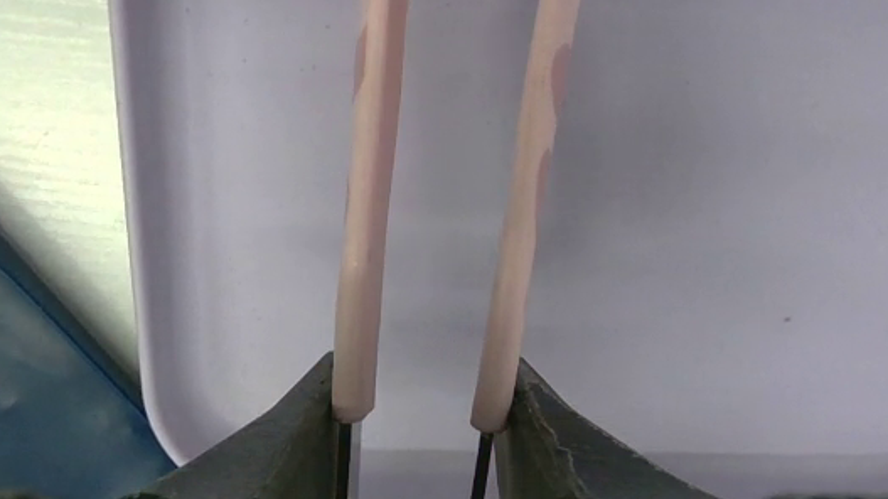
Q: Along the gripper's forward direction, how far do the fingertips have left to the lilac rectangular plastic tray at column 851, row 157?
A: 0.044 m
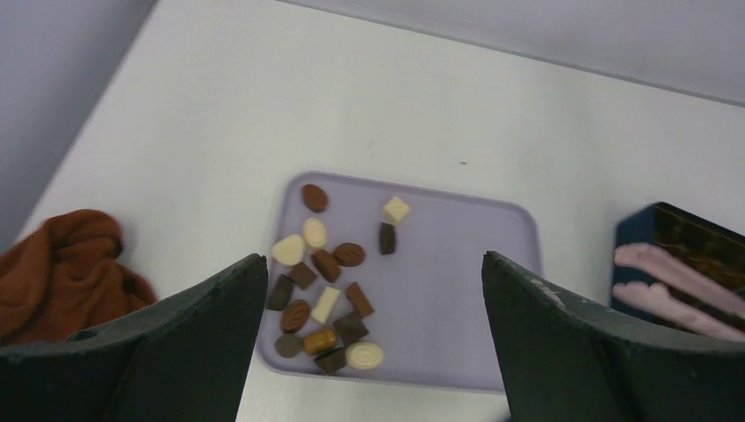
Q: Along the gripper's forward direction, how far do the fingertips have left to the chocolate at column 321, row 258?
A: 0.130 m
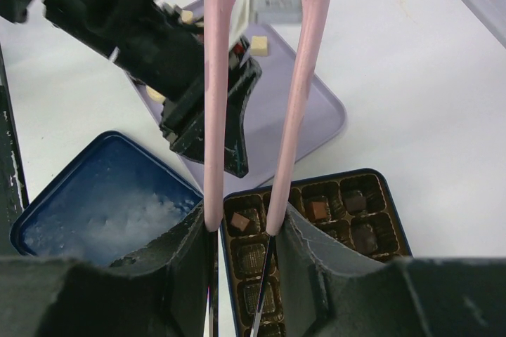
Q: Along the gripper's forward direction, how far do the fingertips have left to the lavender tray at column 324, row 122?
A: 0.229 m
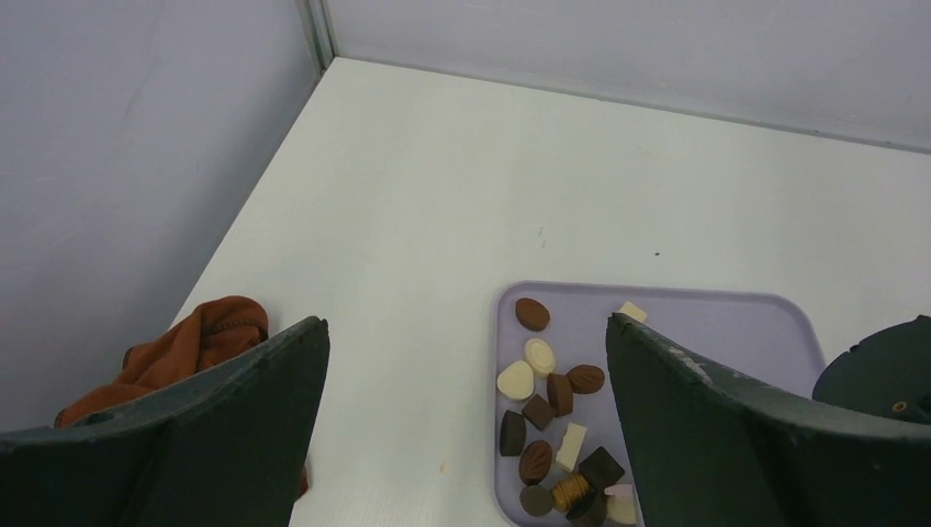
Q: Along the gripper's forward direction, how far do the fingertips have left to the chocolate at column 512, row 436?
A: 0.055 m
